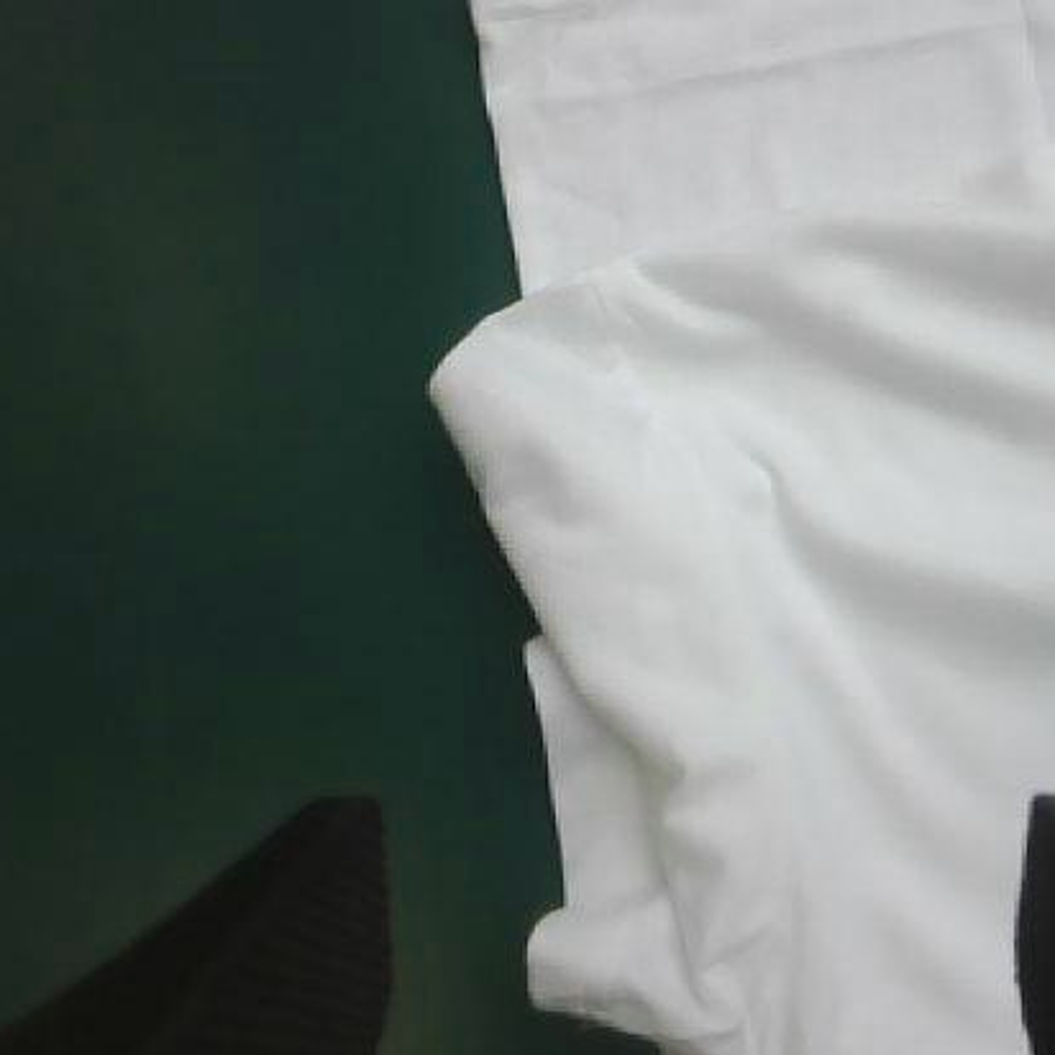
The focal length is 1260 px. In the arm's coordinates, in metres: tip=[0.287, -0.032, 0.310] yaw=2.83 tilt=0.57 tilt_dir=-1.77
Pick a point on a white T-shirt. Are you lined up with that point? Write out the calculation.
White T-shirt: pixel (923, 518)
Spot straight below the gripper: (768, 834)
Offset right in the picture ≈ 0.047 m
Offset up in the picture ≈ 0.086 m
Picture right, in the arm's axes = (cos(yaw), sin(yaw)) = (cos(2.83), sin(2.83)) = (-0.952, 0.307)
Picture up, in the arm's axes = (-sin(yaw), cos(yaw)) = (-0.307, -0.952)
Move = offset right × picture right + offset up × picture up = 0.047 × (-0.952, 0.307) + 0.086 × (-0.307, -0.952) = (-0.071, -0.067) m
Target = tip + move = (0.287, -0.032) + (-0.071, -0.067) = (0.216, -0.099) m
Distance to move = √((-0.071)² + (-0.067)²) = 0.098 m
Lined up (within 0.02 m)? 0.098 ≥ 0.02, so no
